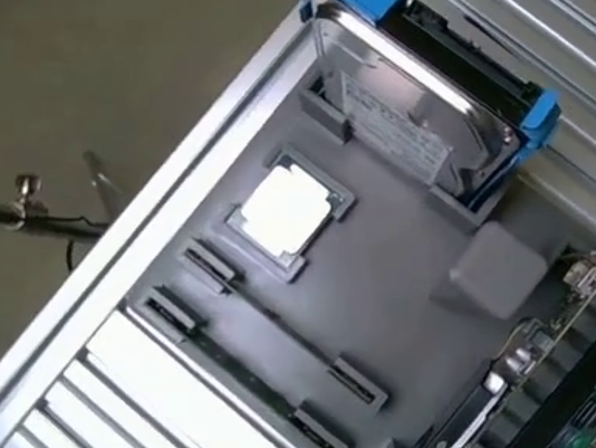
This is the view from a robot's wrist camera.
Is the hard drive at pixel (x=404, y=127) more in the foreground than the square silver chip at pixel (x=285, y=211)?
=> Yes.
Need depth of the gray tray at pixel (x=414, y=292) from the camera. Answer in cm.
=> Looks like 35.6 cm.
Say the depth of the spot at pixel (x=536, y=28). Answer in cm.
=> Close to 37.8 cm.
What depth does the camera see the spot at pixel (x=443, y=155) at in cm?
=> That's 28.1 cm.
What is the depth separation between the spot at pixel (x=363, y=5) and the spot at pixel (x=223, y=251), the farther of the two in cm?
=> Something like 14.7 cm.
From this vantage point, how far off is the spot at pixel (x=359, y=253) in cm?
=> The depth is 36.3 cm.
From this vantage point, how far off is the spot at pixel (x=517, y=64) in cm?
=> It's about 37.5 cm away.
